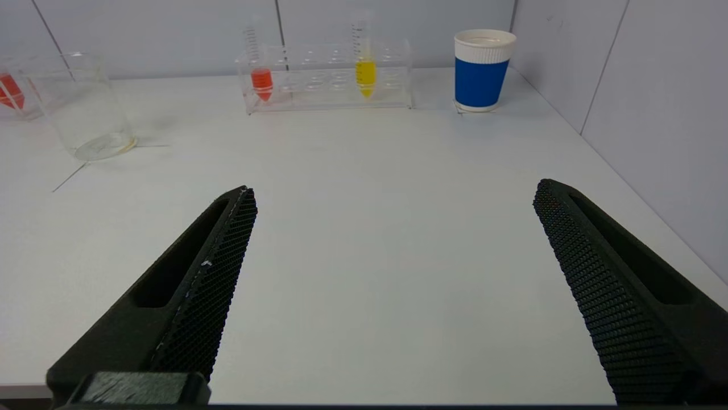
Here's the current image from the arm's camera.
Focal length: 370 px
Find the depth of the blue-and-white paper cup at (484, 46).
Approx. 44.4 centimetres.
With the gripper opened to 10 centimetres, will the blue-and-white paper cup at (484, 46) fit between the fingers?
Yep.
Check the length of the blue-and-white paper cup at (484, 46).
Approx. 10.9 centimetres.
